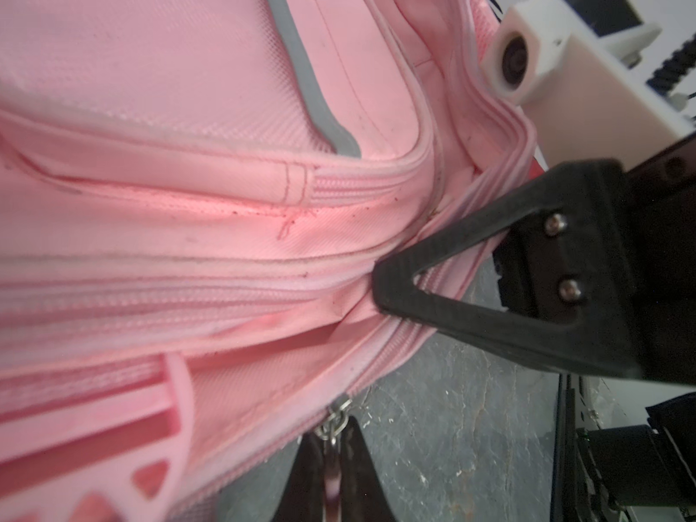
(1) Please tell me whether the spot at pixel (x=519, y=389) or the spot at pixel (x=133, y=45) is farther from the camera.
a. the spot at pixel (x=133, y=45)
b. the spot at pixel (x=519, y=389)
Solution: b. the spot at pixel (x=519, y=389)
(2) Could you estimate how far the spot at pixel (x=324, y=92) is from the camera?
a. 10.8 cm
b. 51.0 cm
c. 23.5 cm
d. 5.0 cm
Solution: a. 10.8 cm
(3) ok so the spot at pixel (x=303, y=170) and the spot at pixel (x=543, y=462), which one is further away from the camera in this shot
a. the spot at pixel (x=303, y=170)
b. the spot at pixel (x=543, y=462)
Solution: b. the spot at pixel (x=543, y=462)
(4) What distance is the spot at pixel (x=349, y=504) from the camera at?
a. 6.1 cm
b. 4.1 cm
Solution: a. 6.1 cm
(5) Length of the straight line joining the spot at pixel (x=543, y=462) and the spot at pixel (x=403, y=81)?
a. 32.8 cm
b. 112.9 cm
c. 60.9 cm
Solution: a. 32.8 cm
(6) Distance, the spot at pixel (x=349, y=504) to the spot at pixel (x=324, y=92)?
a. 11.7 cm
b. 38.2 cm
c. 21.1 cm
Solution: a. 11.7 cm
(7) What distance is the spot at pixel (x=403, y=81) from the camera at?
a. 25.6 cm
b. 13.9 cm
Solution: b. 13.9 cm
